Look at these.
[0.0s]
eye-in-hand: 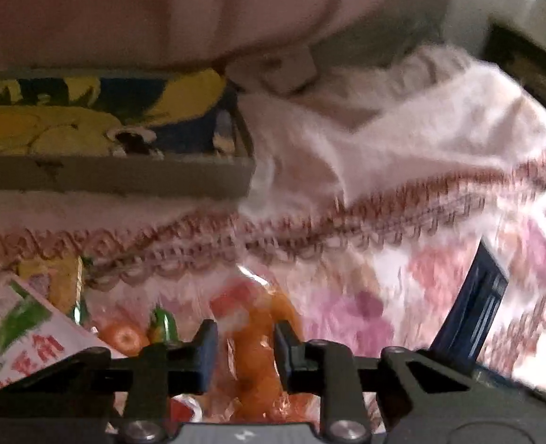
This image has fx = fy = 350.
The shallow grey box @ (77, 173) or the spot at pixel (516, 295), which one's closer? The shallow grey box @ (77, 173).
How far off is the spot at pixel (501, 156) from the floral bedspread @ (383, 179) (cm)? 25.2 centimetres.
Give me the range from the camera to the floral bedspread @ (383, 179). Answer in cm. 34.7 centimetres.
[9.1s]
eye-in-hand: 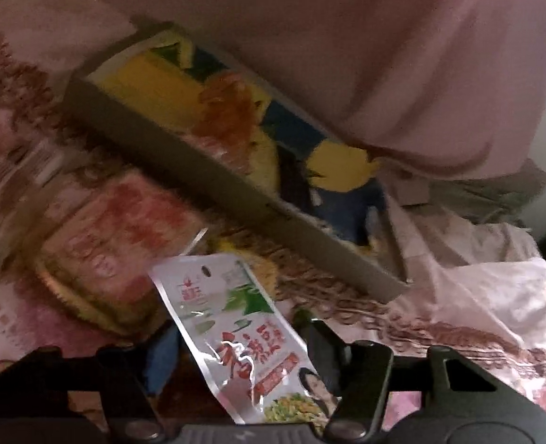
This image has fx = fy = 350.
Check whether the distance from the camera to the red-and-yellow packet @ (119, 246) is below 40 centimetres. Yes.
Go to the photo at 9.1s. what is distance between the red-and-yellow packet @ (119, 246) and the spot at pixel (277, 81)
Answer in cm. 39.6 centimetres.
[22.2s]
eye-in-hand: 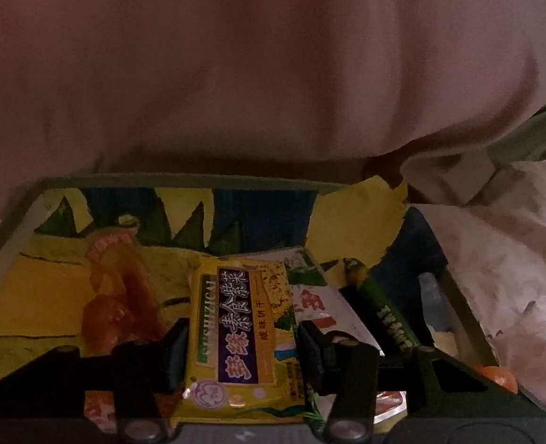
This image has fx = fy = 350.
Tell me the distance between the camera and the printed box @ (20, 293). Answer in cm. 21.0 centimetres.
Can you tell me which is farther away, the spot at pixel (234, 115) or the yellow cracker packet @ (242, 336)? The spot at pixel (234, 115).
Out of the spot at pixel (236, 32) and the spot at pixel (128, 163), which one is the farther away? The spot at pixel (128, 163).
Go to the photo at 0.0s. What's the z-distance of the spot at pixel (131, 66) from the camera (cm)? 44.2 centimetres.
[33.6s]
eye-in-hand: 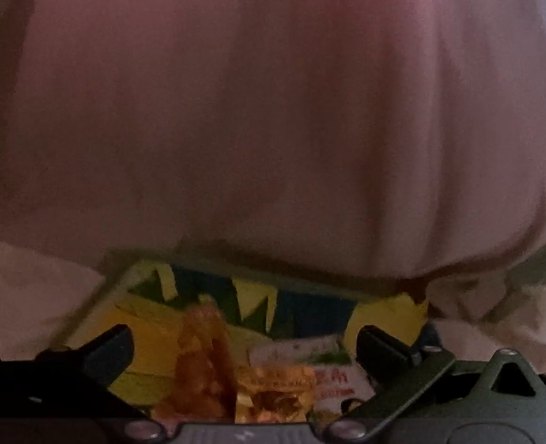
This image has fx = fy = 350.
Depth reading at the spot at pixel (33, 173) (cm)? 47.2 centimetres.
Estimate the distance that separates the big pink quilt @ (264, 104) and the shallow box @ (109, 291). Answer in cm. 30.0 centimetres.
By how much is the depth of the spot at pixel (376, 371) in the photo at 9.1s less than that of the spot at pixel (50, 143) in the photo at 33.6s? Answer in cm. 37.2 centimetres.
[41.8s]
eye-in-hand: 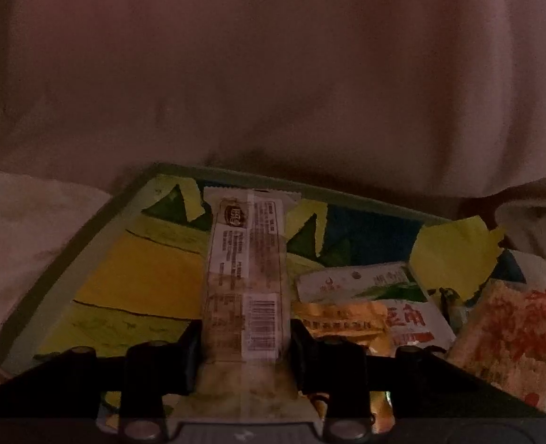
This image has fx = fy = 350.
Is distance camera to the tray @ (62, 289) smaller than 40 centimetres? Yes.
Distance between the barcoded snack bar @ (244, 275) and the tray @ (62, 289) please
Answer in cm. 14.5 centimetres.
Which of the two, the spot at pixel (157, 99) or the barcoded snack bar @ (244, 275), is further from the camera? The spot at pixel (157, 99).
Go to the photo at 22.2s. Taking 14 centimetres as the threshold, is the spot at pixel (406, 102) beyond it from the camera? Yes.
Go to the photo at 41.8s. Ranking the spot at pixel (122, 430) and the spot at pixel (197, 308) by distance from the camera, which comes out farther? The spot at pixel (197, 308).
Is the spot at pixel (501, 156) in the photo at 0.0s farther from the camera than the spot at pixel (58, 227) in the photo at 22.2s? Yes.
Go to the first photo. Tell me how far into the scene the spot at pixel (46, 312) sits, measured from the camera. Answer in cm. 16.2 centimetres.
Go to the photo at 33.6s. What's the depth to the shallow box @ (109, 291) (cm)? 32.8 centimetres.
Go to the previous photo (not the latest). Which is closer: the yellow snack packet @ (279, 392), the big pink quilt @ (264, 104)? The yellow snack packet.
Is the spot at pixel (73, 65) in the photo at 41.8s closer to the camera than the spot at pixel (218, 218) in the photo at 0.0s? No.
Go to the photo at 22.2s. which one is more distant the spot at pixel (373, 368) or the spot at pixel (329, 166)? The spot at pixel (329, 166).
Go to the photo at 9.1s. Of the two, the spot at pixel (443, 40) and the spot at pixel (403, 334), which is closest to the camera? The spot at pixel (403, 334).
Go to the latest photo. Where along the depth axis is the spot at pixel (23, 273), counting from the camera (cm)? 20.6 centimetres.
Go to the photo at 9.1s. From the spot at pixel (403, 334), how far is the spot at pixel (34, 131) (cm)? 38.4 centimetres.
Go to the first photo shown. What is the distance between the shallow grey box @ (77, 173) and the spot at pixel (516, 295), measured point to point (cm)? 42.6 centimetres.
